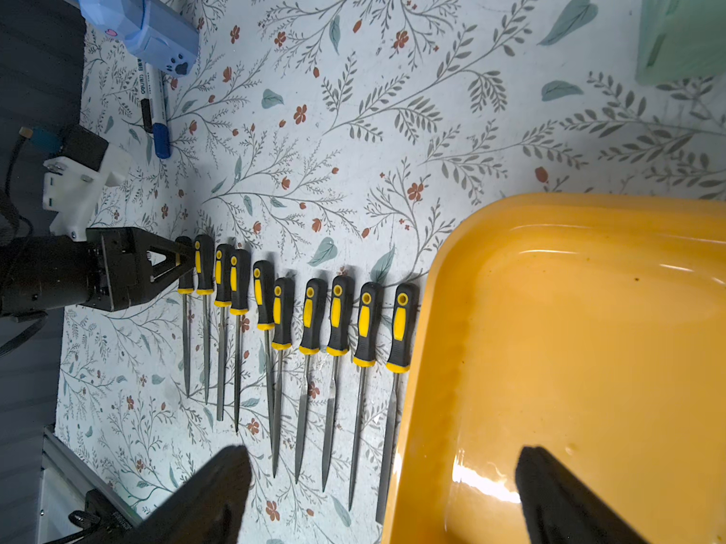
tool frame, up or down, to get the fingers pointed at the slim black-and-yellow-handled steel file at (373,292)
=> down
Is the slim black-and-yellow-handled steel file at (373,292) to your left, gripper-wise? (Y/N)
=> Y
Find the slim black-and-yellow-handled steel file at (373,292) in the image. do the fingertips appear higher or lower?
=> lower
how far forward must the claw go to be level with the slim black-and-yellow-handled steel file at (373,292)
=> 15.1 centimetres
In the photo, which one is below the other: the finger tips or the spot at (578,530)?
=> the spot at (578,530)
